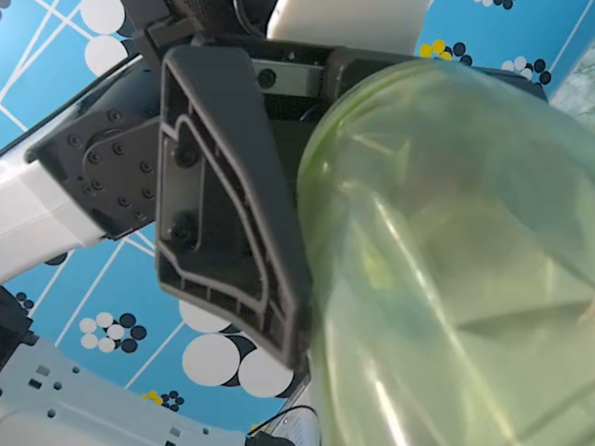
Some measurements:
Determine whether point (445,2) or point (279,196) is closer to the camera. point (279,196)
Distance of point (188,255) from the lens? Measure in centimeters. 15.9 centimeters
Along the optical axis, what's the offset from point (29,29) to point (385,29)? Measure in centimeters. -48.0 centimeters
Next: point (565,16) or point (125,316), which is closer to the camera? point (565,16)
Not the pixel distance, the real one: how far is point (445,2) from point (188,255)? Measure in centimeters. 61.6 centimeters
